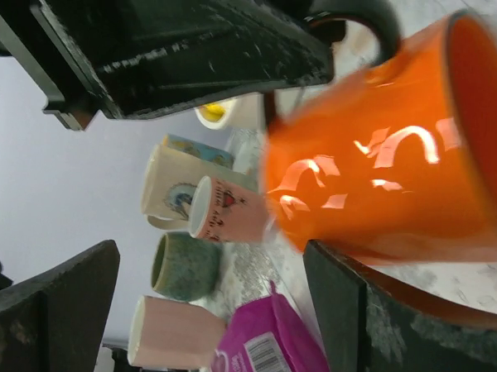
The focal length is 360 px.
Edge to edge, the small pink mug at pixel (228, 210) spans 86 mm.
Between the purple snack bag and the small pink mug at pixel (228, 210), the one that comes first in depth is the purple snack bag.
